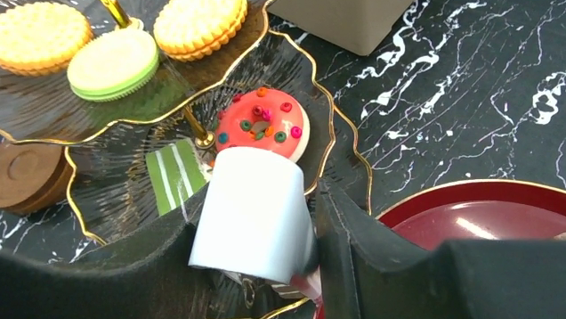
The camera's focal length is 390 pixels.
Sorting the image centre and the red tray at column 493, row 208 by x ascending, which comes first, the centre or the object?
the centre
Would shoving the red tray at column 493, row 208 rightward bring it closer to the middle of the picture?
no
